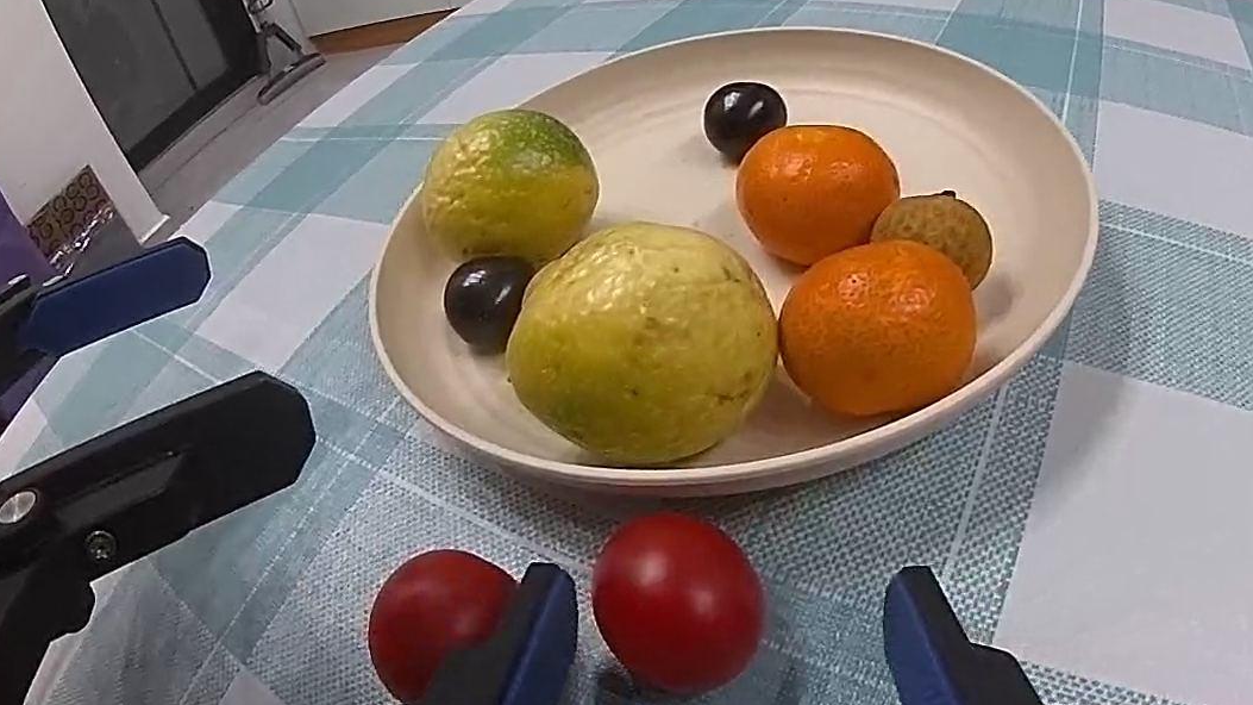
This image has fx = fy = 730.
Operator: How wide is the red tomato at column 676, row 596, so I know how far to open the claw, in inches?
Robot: 1.1in
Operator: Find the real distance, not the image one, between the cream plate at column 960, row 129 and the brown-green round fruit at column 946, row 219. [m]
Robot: 0.078m
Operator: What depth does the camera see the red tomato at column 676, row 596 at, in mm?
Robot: 114mm
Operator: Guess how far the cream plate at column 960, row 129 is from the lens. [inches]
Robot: 8.4in
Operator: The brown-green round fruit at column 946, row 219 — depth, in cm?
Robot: 15.7cm
